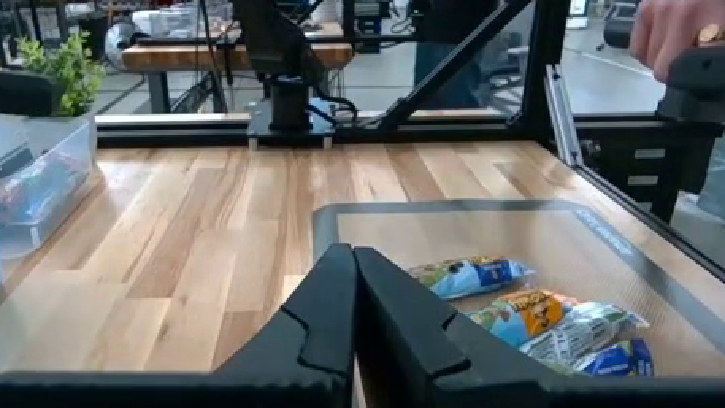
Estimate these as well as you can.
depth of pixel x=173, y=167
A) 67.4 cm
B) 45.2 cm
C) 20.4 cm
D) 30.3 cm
A
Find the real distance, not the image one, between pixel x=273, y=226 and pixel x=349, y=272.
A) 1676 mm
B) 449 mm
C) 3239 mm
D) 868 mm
B
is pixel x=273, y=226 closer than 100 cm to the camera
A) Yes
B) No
A
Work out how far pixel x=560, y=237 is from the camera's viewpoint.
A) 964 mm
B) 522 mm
B
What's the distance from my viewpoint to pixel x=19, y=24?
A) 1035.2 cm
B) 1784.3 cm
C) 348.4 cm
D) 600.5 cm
C
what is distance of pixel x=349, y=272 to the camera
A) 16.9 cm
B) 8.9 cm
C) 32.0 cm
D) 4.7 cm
B
